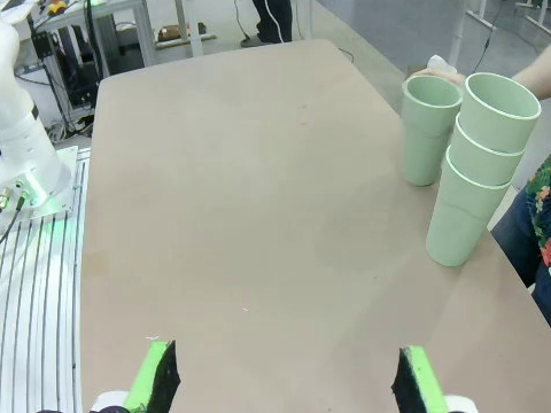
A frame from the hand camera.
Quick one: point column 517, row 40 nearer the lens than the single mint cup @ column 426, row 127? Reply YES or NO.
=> NO.
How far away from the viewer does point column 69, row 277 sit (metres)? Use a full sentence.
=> In camera coordinates, point column 69, row 277 has a depth of 0.714 metres.
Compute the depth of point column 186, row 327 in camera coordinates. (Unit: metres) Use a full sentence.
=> Point column 186, row 327 lies at roughly 0.485 metres from the camera.
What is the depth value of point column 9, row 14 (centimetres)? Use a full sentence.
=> Point column 9, row 14 appears at a camera distance of 206.9 centimetres.
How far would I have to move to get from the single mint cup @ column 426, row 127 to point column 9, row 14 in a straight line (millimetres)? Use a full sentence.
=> The actual distance between the single mint cup @ column 426, row 127 and point column 9, row 14 is close to 2706 millimetres.
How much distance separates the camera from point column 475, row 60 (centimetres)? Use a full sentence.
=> The depth of point column 475, row 60 is 288.8 centimetres.
